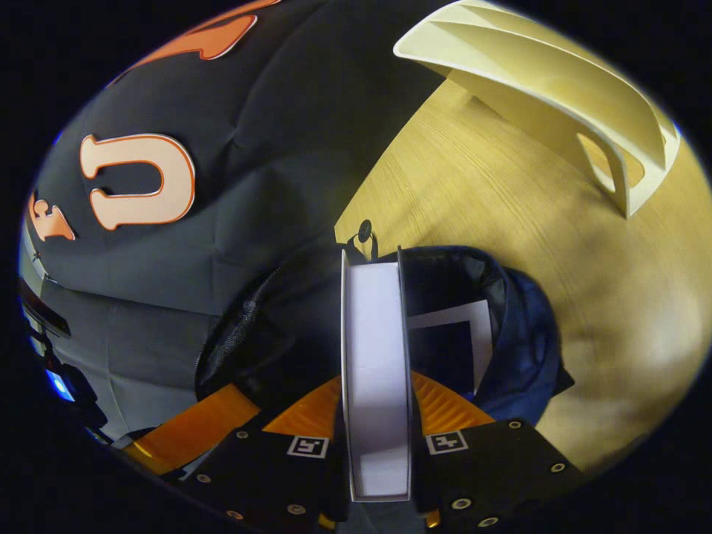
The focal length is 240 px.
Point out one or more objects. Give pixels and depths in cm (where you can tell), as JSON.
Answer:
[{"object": "white book", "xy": [374, 349], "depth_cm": 12.4}, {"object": "table", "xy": [522, 216], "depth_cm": 20.9}, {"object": "bookshelf", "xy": [558, 97]}, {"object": "open schoolbag", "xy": [522, 334], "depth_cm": 16.7}]

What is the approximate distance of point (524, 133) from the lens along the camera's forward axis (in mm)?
189

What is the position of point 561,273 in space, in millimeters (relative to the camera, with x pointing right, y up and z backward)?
(200, -5, -167)

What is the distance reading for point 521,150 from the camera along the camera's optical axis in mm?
199

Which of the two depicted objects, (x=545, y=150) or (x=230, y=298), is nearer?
(x=545, y=150)

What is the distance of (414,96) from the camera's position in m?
0.335

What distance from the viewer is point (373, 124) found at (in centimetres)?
38.6

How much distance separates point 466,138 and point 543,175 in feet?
0.480

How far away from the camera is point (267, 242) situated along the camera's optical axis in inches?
23.13

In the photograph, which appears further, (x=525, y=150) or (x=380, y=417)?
(x=525, y=150)

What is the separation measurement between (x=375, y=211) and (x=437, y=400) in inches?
17.49

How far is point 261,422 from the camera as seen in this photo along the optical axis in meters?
0.080

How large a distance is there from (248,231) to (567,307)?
2.006ft

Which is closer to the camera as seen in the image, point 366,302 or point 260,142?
point 366,302

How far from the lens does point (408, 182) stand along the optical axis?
39.5cm

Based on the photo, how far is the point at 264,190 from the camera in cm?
45.3

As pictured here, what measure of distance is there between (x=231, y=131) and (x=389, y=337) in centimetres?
41.5

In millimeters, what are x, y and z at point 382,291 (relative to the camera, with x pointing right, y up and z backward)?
(16, -17, -141)
